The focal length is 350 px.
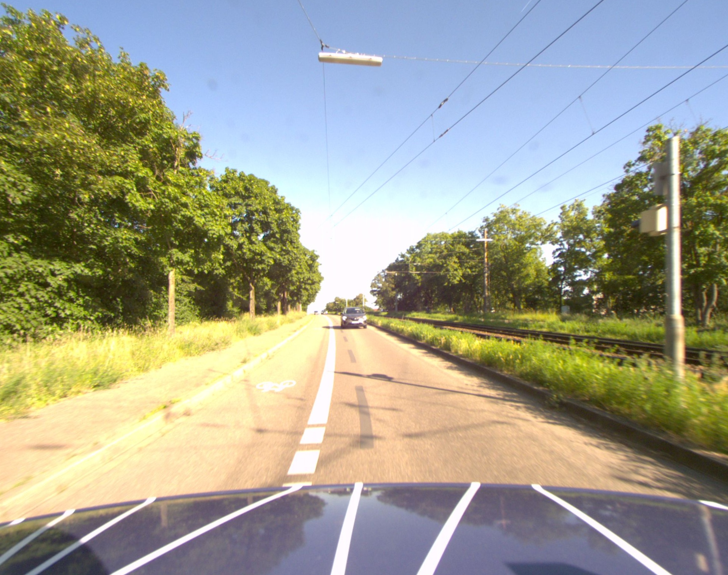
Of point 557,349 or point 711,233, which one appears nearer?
point 557,349

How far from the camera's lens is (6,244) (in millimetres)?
10304

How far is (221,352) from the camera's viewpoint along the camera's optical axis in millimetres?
11940

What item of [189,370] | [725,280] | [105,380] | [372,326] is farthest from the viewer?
[372,326]

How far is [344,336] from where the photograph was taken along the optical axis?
1940cm

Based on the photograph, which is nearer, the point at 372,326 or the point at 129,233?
the point at 129,233

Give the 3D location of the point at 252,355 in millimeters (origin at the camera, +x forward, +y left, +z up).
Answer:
(11441, 3759, -2301)

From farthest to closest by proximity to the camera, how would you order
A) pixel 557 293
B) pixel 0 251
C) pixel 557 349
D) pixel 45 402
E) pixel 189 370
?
pixel 557 293 > pixel 557 349 > pixel 0 251 > pixel 189 370 > pixel 45 402

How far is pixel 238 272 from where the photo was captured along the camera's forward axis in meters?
24.0

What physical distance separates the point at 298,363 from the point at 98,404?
17.5ft

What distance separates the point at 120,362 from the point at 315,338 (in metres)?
11.1

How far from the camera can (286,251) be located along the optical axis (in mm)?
22613

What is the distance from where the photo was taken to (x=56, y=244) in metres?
13.0

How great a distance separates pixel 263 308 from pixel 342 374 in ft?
133

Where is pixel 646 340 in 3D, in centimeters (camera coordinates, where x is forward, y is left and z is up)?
(1275, -1040, -199)

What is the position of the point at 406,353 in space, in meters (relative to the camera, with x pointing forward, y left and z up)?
(13.78, -1.73, -2.69)

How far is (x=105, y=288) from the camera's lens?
14.8 metres

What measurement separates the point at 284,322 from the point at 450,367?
2133cm

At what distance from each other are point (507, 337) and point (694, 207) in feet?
33.4

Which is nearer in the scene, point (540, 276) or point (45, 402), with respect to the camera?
point (45, 402)

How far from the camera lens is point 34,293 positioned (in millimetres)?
10880

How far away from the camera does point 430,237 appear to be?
234 ft

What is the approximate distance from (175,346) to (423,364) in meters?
7.71
